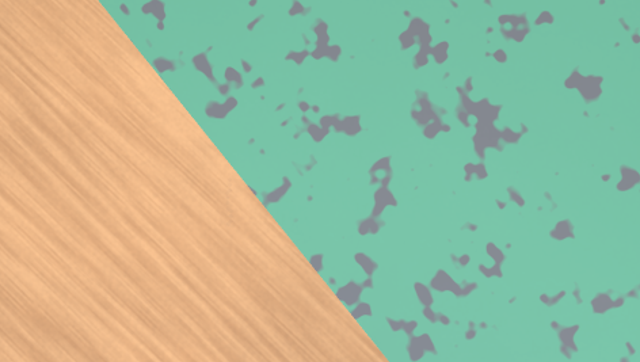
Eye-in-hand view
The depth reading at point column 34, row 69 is 6.0 inches.
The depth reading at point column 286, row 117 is 5.8 inches.
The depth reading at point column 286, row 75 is 5.8 inches.
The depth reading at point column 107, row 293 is 5.9 inches.
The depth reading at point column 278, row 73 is 5.8 inches.
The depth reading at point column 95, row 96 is 5.9 inches.
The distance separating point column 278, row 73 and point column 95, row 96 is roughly 1.3 inches.
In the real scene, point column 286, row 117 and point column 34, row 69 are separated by 1.8 inches, point to point.
